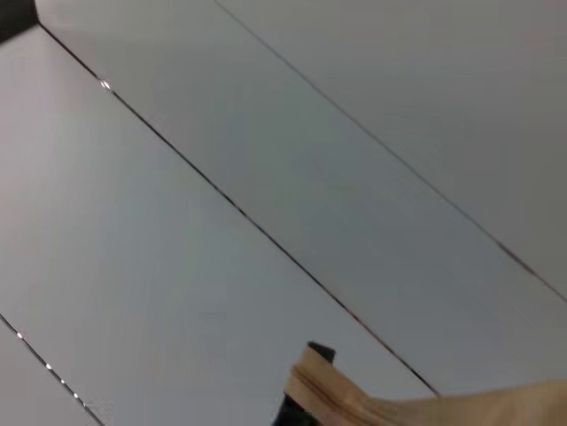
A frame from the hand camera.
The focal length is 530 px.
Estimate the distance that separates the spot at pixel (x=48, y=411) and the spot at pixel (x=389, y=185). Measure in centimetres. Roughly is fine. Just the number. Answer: 59
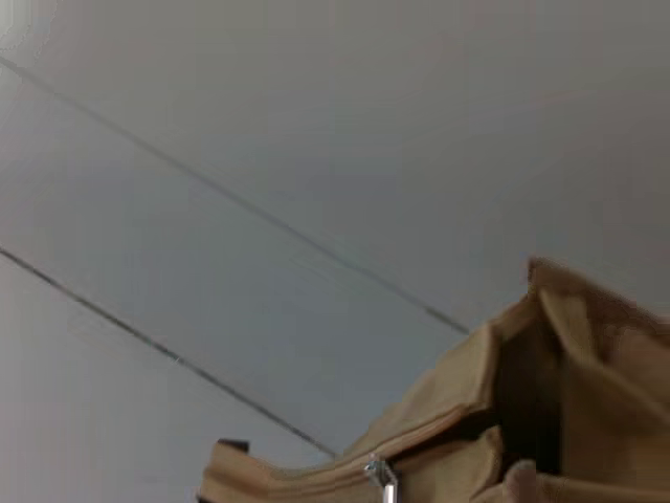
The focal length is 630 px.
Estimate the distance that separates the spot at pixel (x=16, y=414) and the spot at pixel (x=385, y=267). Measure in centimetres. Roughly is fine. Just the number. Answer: 58
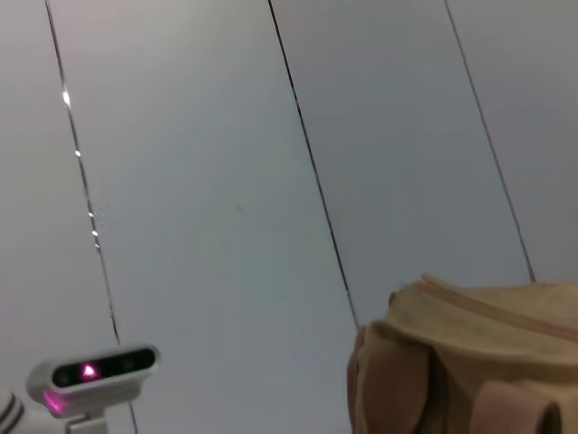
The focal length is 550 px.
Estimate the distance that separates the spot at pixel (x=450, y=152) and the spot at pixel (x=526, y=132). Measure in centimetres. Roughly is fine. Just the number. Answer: 12
